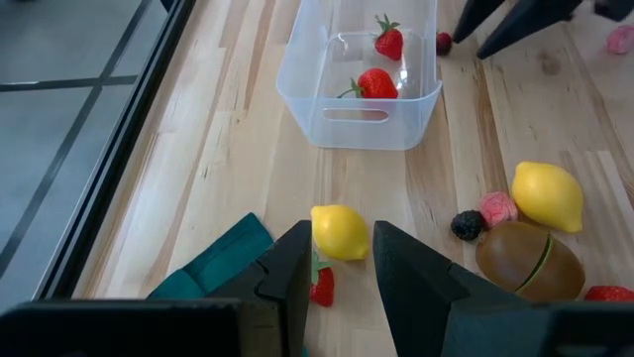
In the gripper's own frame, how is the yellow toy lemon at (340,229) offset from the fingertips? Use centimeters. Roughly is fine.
Move the gripper 1 centimeter right, 7 centimeters down and 14 centimeters forward.
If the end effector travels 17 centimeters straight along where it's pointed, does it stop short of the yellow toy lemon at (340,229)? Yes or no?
No
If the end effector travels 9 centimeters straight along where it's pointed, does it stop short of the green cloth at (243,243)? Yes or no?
Yes
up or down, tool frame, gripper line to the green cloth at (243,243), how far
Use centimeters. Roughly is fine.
Estimate: 10 centimeters down.
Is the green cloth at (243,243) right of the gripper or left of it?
Left, no doubt.
